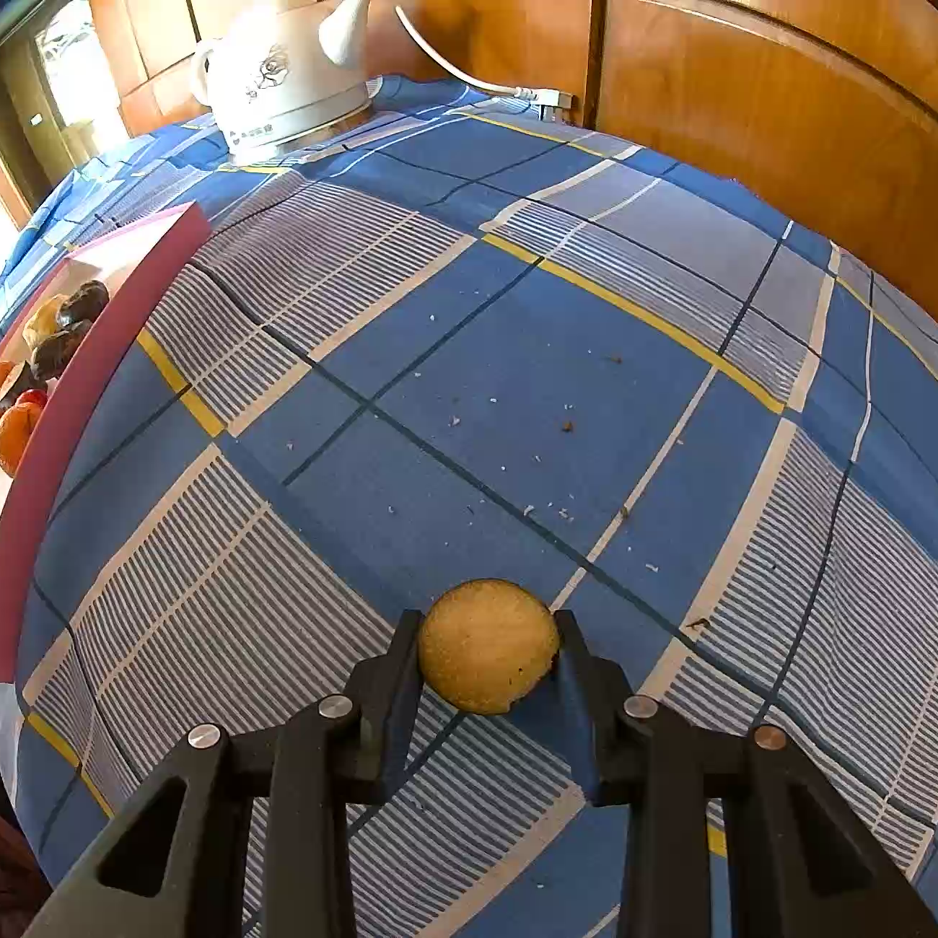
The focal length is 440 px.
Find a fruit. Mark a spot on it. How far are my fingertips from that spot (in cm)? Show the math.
Where the fingertips would meet: at (490, 626), depth ≈ 12.9 cm
Fruit: at (489, 639), depth ≈ 10.2 cm
Ahead = object depth − fingertip depth = 10.2 − 12.9 = -2.7 cm
Right of the fingertips ≈ 0.0 cm
Down from the fingertips ≈ -0.5 cm
Total distance = √(ahead² + right² + down²) = √((-2.7)² + 0.0² + (-0.5)²) = 2.7 cm
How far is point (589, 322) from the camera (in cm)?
17.3
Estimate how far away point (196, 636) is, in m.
0.120
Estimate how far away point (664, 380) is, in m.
0.161
